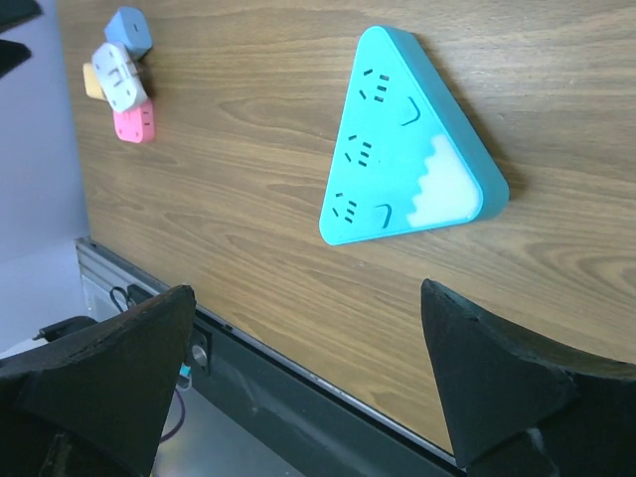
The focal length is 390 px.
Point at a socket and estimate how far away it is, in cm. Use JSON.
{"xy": [411, 163], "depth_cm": 23.2}
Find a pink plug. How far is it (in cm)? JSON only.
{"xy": [133, 124], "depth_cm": 45.9}
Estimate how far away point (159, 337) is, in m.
0.117
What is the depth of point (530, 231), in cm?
23.9
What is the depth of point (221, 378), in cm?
50.9
